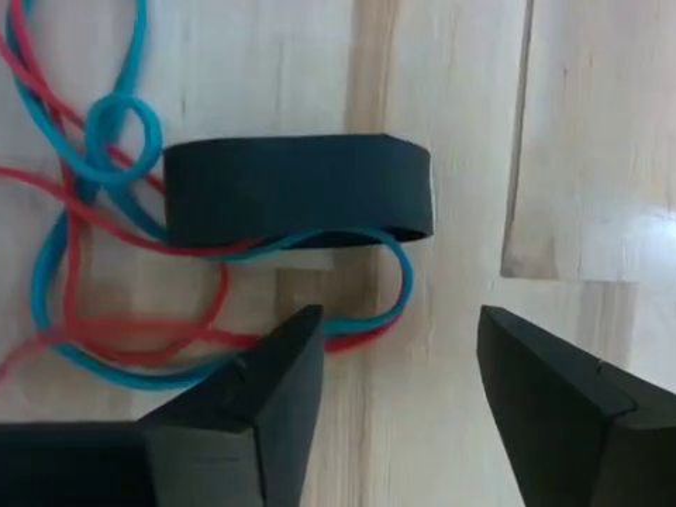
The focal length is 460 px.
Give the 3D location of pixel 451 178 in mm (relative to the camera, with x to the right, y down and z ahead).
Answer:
(28, -19, 112)

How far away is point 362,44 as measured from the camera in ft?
0.345

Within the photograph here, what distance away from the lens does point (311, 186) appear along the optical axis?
89 millimetres

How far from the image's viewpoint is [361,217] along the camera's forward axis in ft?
0.299

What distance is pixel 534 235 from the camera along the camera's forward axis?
11.7cm

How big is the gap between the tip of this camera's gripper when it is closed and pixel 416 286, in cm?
1.1

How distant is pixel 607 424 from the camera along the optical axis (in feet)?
0.195

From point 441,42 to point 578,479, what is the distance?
95 millimetres

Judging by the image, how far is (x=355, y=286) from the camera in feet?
0.363

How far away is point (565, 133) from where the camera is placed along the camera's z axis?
0.380ft

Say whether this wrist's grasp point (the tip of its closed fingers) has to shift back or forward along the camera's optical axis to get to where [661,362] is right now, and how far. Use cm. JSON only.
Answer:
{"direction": "forward", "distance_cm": 1.9}

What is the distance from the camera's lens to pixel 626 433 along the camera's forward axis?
56 millimetres

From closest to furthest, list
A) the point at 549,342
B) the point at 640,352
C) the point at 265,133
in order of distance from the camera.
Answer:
the point at 549,342, the point at 265,133, the point at 640,352

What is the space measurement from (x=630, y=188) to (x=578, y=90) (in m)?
0.031

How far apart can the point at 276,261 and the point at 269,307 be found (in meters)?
0.011

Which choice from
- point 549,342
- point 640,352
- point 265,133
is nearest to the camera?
point 549,342

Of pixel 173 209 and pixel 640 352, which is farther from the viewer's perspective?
pixel 640 352

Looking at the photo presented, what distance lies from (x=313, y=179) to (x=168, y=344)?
1.98 inches

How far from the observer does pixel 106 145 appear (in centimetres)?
9.8

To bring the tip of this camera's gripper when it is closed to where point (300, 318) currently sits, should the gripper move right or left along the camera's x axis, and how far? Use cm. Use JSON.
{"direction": "left", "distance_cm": 2.5}

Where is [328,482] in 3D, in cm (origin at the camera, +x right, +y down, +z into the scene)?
(-0.2, 5.7, 11.4)

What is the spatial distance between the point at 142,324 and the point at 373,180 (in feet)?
0.195

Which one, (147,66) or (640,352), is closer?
(147,66)

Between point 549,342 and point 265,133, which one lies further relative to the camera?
point 265,133

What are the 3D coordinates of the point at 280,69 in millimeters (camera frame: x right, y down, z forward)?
(-13, -41, 103)

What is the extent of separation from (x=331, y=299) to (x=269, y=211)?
1.22 inches

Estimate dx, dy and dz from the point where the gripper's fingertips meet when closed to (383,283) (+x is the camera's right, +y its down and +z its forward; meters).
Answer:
(-0.006, -0.011, 0.003)
